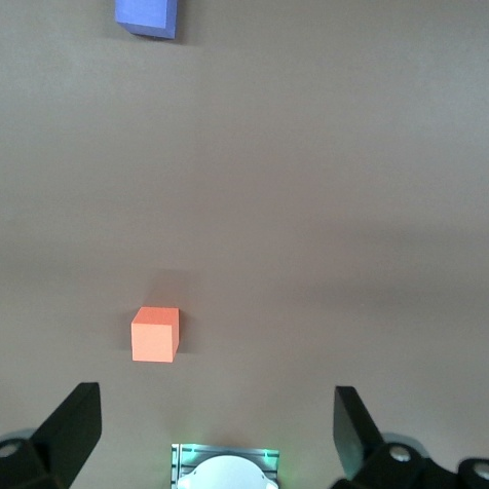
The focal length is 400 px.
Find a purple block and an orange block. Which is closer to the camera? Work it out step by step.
Purple block: at (146, 15), depth ≈ 46.0 cm
Orange block: at (153, 334), depth ≈ 58.7 cm
Compare the depths: 46.0 < 58.7
Answer: purple block
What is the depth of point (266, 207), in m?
0.588
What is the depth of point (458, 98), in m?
0.543
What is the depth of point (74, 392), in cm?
13.9
